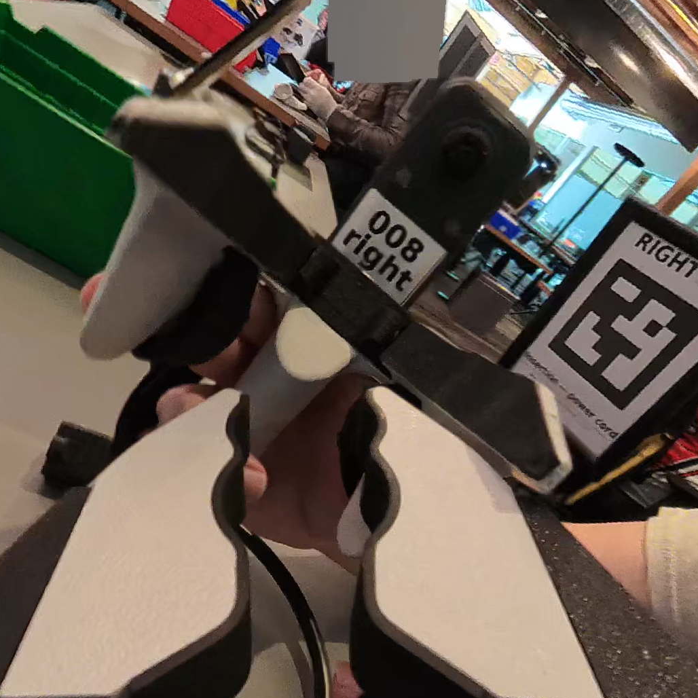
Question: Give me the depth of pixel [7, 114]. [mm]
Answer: About 362 millimetres.

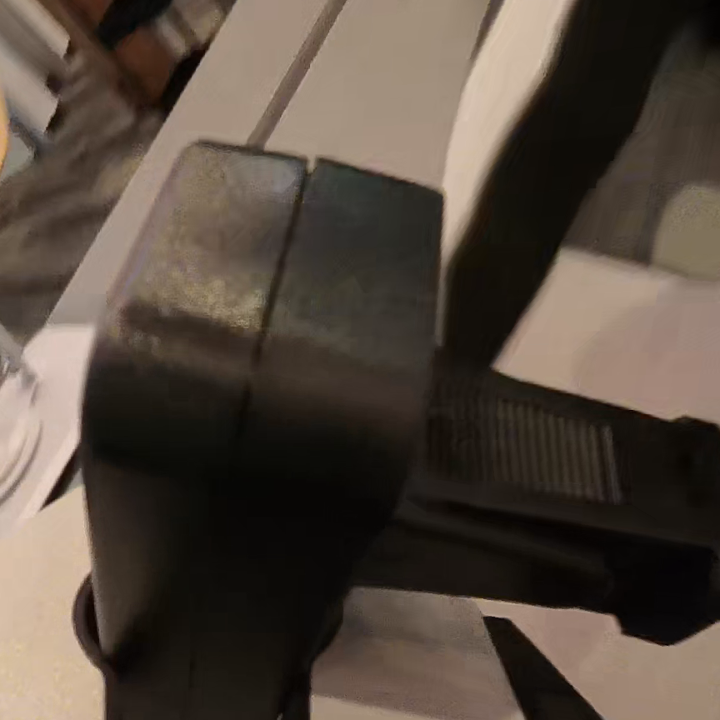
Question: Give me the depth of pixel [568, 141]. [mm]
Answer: About 108 millimetres.

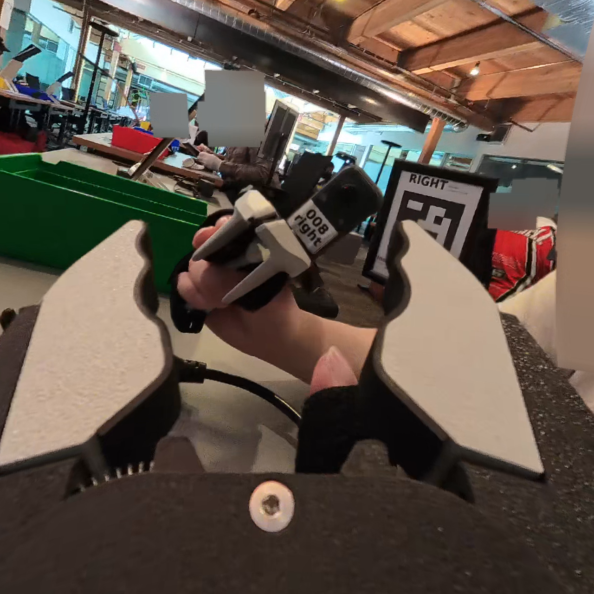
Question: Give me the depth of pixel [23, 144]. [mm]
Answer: About 3715 millimetres.

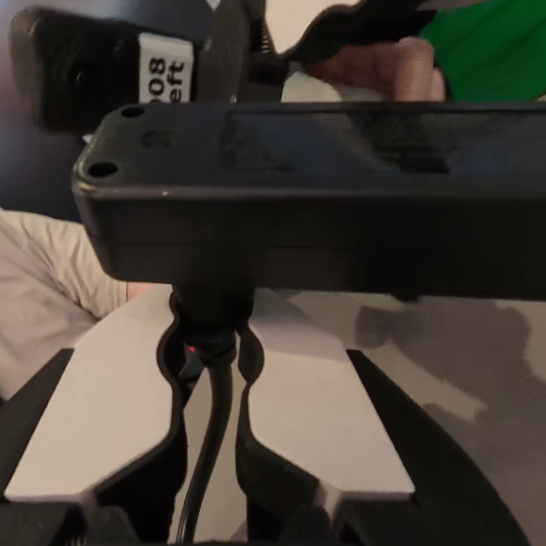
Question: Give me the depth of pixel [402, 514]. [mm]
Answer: About 62 millimetres.

